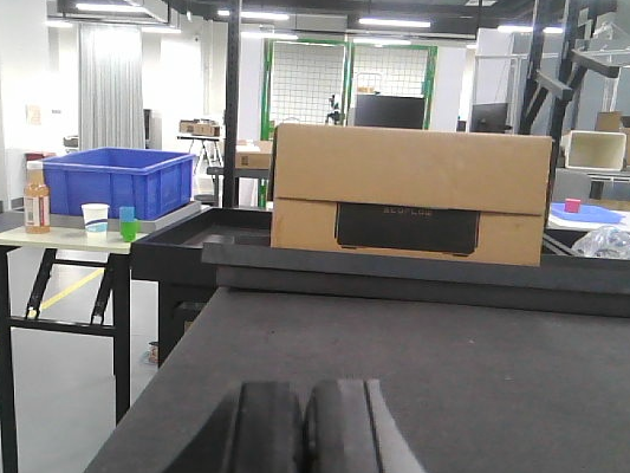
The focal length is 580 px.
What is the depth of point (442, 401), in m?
0.650
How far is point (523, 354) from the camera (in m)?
0.802
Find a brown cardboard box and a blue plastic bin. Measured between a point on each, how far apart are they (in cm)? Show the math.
Brown cardboard box: pixel (409, 193), depth ≈ 103.9 cm
Blue plastic bin: pixel (147, 179), depth ≈ 170.6 cm
Offset across the image ≈ 64.6 cm
Depth offset = 170.6 − 103.9 = 66.7 cm
Distance = √(offset across the image² + depth offset²) = √(64.6² + 66.7²) = 92.9 cm
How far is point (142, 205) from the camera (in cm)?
171.3
